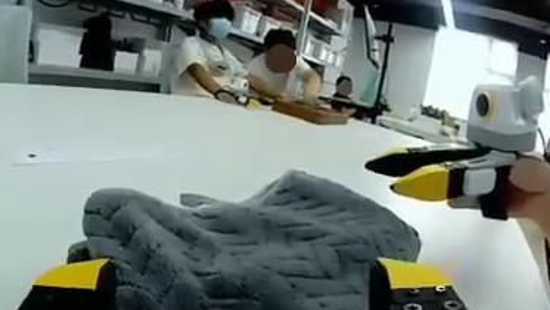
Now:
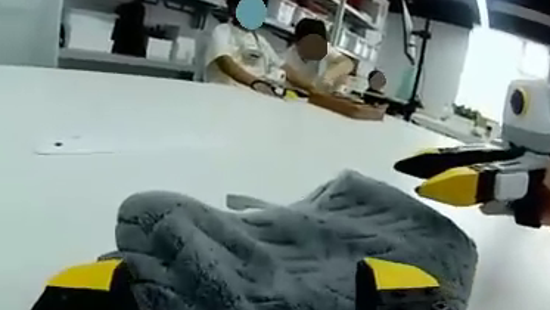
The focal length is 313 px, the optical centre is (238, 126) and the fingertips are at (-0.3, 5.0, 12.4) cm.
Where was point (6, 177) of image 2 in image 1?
out of view
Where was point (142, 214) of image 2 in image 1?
[103, 206]
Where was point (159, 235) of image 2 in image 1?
[117, 222]
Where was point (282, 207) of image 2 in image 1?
[231, 203]
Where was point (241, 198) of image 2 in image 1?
[193, 196]
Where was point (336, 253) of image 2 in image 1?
[274, 239]
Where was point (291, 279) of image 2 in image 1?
[231, 259]
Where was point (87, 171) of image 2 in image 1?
[58, 179]
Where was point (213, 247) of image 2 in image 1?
[162, 232]
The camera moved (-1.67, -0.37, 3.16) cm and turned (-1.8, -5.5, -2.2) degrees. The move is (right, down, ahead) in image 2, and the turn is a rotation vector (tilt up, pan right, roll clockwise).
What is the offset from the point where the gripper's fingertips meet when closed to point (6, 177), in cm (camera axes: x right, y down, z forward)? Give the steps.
Same point in image 1: out of view, so can't triangulate
Depth by eye ≈ 22.1 cm
Right of the camera ≈ -20.8 cm
Down from the camera ≈ 4.6 cm
From the fingertips = (right, down, depth) - fingertips = (-20.8, 4.6, 22.1) - (-0.3, 5.0, 12.4) = (-20.5, -0.4, 9.7) cm
Between the fingers? no
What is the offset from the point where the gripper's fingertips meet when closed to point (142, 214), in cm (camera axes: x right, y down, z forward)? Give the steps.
Same point in image 1: (103, 206)
Lens distortion: significant, but it mostly cancels in the depth
Corrected for the turn = (103, 206) rotated by (1.8, 5.5, 2.2) degrees = (136, 189)
Parallax in y = 189 - 214 = -25 px
Pixels from centre = 189 - 126 = 63 px
Depth = (focal length * move down - pixels from centre * move ahead) / parallax = (313 * (-0.37) - 63 * 3.16) / (-25) = (-115.81 - 199.08) / (-25) = -314.89 / (-25) = 12.6 cm
Right of the camera ≈ -4.1 cm
Down from the camera ≈ 3.8 cm
From the fingertips = (right, down, depth) - fingertips = (-4.1, 3.8, 12.6) - (-0.3, 5.0, 12.4) = (-3.8, -1.2, 0.2) cm
Between the fingers? maybe
